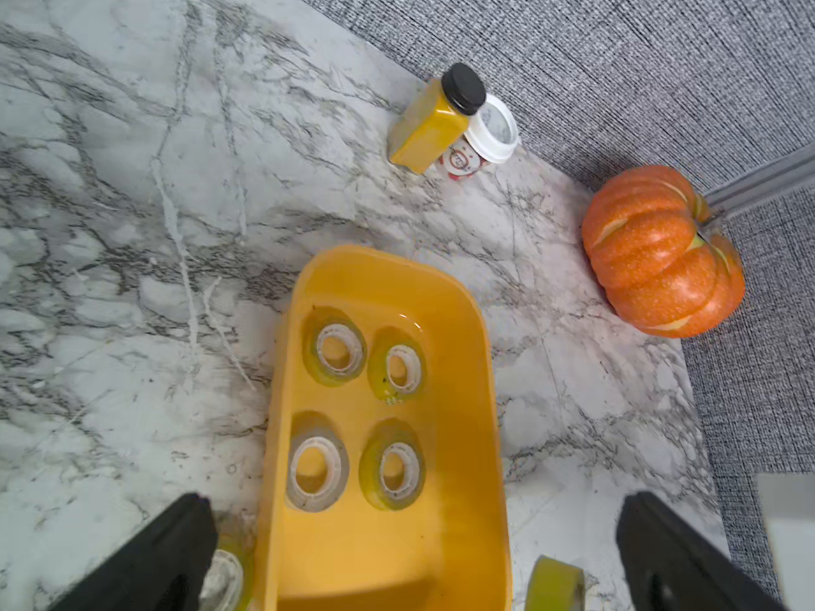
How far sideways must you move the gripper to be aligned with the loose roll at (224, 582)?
Left 4.0 inches

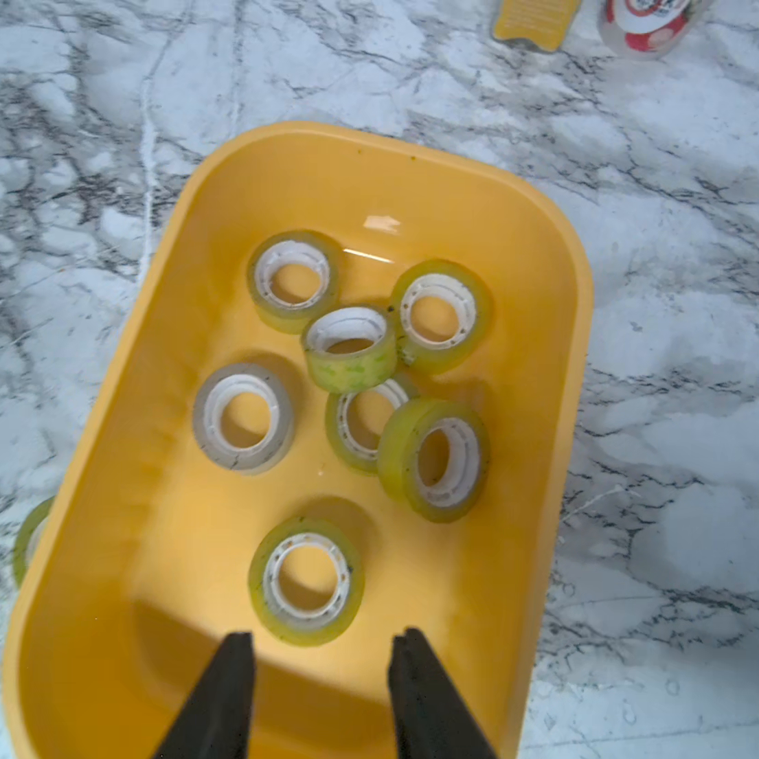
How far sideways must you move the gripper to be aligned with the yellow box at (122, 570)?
Left 3.6 inches

